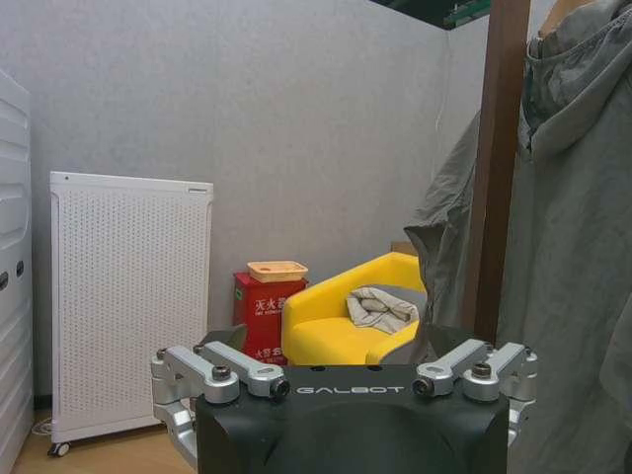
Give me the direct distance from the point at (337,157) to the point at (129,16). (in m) 1.09 m
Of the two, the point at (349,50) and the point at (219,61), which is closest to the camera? the point at (219,61)
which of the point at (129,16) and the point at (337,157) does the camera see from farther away the point at (337,157)
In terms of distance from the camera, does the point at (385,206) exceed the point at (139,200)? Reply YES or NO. YES
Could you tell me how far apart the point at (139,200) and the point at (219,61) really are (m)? 0.74 m
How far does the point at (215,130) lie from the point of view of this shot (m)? 1.73 m
